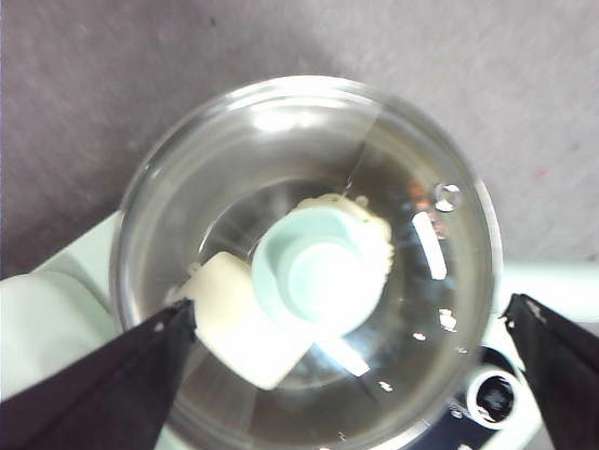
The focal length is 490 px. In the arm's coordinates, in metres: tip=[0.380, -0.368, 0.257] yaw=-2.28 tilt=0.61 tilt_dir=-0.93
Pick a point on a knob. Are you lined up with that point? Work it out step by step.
Knob: pixel (324, 269)
Going straight down, the gripper lands at: (339, 311)
Gap right in the image ~ -0.005 m
Gap up in the image ~ 0.013 m
Image right, in the arm's axes = (cos(yaw), sin(yaw)) = (cos(-2.28), sin(-2.28)) = (-0.651, -0.759)
Image up, in the arm's axes = (-sin(yaw), cos(yaw)) = (0.759, -0.651)
Move = gap right * image right + gap up * image up = -0.005 * (-0.651, -0.759) + 0.013 * (0.759, -0.651) = (0.013, -0.005) m
Target = tip + move = (0.380, -0.368) + (0.013, -0.005) = (0.393, -0.373) m
Distance to move = sqrt(0.013**2 + (-0.005)**2) = 0.014 m
Lined up (within 0.02 m)? 0.014 < 0.02, so yes
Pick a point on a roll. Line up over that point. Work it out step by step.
Roll: pixel (233, 319)
Going straight down, the gripper lands at: (339, 311)
Gap right in the image ~ -0.039 m
Gap up in the image ~ -0.003 m
Image right, in the arm's axes = (cos(yaw), sin(yaw)) = (cos(-2.28), sin(-2.28)) = (-0.651, -0.759)
Image up, in the arm's axes = (-sin(yaw), cos(yaw)) = (0.759, -0.651)
Move = gap right * image right + gap up * image up = -0.039 * (-0.651, -0.759) + (-0.003) * (0.759, -0.651) = (0.023, 0.032) m
Target = tip + move = (0.380, -0.368) + (0.023, 0.032) = (0.403, -0.336) m
Distance to move = sqrt(0.023**2 + 0.032**2) = 0.039 m
Already lined up (within 0.02 m)? 0.039 >= 0.02, so no
